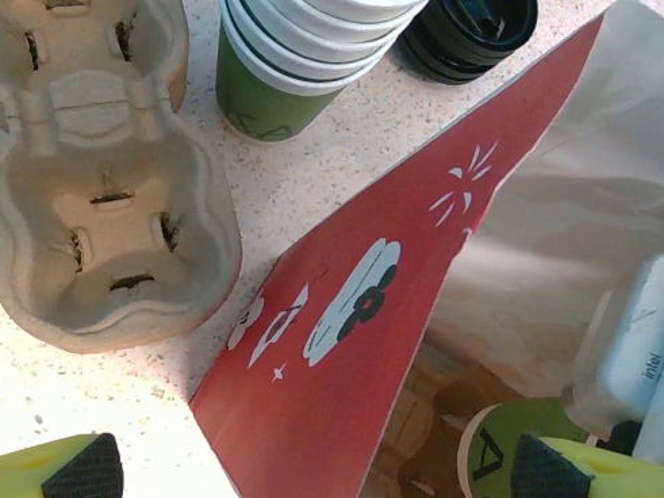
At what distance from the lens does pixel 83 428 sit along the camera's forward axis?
0.925ft

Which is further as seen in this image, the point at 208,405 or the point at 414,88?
the point at 414,88

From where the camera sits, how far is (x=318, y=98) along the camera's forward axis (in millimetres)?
272

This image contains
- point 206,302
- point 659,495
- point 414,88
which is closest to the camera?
point 659,495

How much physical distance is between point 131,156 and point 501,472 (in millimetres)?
218

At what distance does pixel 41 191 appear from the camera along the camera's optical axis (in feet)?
0.793

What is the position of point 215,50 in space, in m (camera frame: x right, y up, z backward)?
(-0.078, 0.133, -0.354)

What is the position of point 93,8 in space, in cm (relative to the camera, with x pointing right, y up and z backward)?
(-12.8, 12.9, -28.1)

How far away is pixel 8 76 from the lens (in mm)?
238

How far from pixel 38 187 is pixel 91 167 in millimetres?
25

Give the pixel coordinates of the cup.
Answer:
(505, 449)

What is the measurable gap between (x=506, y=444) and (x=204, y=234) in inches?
6.38

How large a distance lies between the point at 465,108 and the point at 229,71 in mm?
208

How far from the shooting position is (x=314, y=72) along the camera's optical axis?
0.240m

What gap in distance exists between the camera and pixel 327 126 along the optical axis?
1.215ft

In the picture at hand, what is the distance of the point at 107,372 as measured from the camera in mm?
292

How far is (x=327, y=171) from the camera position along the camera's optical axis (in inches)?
14.32

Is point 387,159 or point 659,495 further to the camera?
point 387,159
